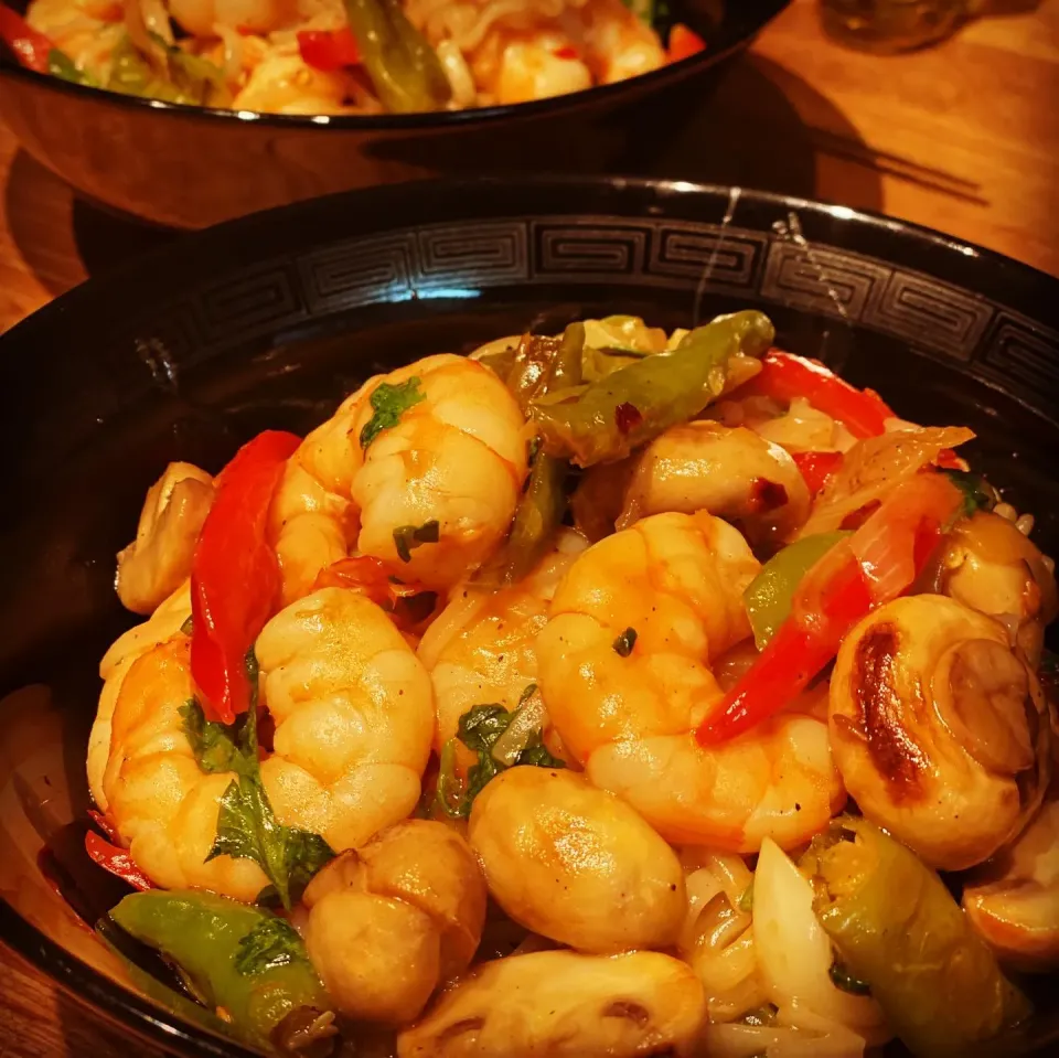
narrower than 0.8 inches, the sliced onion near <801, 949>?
yes
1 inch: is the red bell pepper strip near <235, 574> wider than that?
no
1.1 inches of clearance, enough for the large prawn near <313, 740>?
no
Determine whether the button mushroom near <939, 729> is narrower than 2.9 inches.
yes
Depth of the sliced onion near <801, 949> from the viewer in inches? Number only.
9
